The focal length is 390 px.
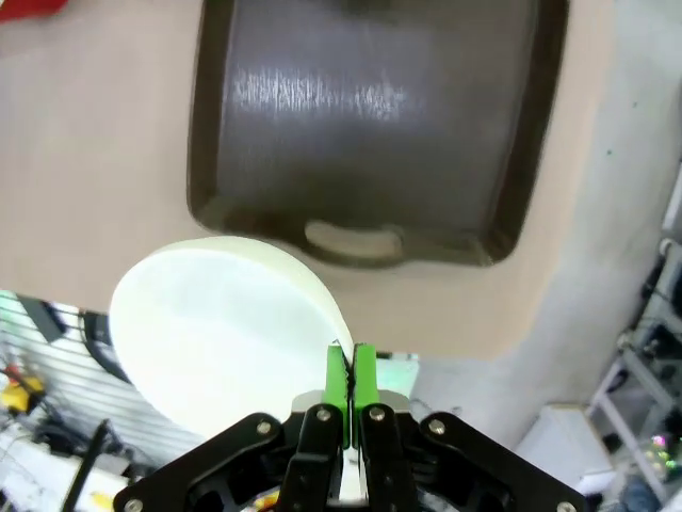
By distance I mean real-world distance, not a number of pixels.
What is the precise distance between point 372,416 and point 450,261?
250 mm

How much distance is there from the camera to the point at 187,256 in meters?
0.141

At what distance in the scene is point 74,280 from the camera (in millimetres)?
360

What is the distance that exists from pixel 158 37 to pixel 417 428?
34.0 centimetres

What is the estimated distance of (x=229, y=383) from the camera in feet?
0.581

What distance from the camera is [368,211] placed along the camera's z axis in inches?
13.19

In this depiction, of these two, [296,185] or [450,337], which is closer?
[296,185]

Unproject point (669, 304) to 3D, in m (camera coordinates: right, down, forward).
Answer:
(1.460, 0.180, 1.306)

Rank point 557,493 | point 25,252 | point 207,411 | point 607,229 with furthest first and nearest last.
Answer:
point 607,229, point 25,252, point 207,411, point 557,493

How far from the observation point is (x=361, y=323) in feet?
1.273

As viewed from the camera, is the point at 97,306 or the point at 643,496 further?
the point at 643,496

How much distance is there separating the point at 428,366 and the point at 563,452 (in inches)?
32.47

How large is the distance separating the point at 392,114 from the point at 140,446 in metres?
0.800

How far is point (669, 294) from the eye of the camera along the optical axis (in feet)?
4.299

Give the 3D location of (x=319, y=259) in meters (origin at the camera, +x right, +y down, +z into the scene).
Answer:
(-0.023, -0.004, 0.316)

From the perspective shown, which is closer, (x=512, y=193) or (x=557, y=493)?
(x=557, y=493)

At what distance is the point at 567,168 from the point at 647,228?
1.490m

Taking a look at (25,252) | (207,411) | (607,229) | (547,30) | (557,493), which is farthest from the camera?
(607,229)

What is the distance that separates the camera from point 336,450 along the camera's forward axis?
3.48 inches

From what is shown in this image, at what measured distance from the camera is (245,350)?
17.0 cm

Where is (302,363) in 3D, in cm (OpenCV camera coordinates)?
(-2.0, 4.4, 16.9)

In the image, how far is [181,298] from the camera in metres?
0.155

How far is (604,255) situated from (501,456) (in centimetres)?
166.1
